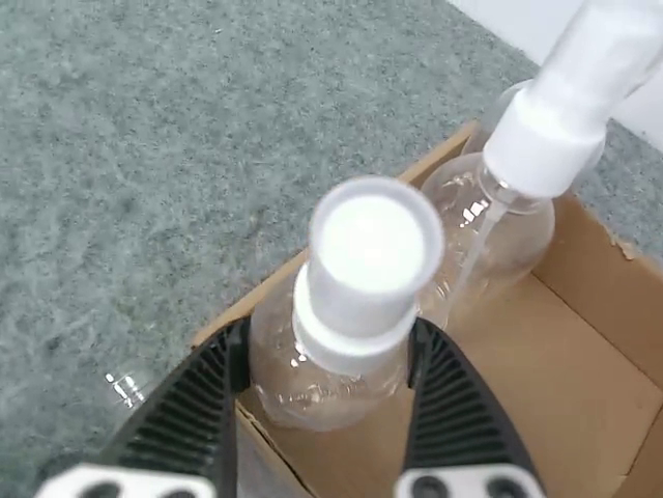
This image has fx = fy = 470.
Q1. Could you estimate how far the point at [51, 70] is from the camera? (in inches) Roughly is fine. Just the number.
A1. 11

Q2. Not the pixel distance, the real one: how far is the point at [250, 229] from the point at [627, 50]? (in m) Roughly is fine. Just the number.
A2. 0.21

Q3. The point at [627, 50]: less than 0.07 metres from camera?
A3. No.

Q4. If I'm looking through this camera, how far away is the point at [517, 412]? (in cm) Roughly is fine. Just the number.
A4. 21

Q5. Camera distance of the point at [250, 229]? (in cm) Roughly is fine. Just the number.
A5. 27

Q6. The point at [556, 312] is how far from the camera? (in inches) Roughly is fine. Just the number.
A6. 9

